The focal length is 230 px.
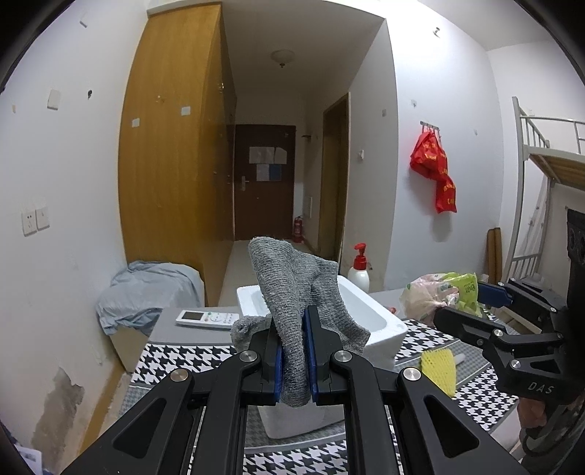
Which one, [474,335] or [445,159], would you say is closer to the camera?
[474,335]

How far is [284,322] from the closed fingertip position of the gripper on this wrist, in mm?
39

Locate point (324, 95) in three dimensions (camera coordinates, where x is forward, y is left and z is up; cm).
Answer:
(244.1, -40.0, 212.3)

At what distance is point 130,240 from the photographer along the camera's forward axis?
1219 mm

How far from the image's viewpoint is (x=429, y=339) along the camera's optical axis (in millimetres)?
419

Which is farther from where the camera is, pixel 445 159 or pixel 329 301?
pixel 445 159

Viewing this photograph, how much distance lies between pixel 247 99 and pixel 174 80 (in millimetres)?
2666

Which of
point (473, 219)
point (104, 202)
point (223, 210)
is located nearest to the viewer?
point (104, 202)

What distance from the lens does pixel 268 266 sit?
0.334 feet

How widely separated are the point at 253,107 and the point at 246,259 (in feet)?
8.380

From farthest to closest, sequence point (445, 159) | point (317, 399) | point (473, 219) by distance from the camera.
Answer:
1. point (473, 219)
2. point (445, 159)
3. point (317, 399)

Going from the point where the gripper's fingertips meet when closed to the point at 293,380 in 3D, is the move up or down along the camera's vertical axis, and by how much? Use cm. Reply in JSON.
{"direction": "down", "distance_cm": 2.1}

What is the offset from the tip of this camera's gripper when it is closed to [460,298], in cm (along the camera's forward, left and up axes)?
(0.1, -12.3, 0.2)

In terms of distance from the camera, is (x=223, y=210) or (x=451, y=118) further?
(x=223, y=210)

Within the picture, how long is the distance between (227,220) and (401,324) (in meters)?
2.935

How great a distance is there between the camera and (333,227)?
292.2 centimetres

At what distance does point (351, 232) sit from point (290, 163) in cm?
213.8

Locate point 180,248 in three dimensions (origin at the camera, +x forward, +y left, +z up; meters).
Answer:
(1.313, 0.724, 0.038)

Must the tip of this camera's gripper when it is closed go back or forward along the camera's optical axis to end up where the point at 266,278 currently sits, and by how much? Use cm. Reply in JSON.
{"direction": "back", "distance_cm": 3.0}

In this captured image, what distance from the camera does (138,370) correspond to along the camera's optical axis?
306 millimetres

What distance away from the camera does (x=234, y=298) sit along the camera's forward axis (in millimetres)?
2027

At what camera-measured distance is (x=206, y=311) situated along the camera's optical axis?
0.509 meters

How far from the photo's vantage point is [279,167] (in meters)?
3.618

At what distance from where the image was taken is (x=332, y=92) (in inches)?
85.84

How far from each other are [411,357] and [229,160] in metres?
3.105

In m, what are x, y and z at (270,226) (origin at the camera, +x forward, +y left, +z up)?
(3.914, 0.408, 0.489)

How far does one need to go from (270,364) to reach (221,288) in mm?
2182
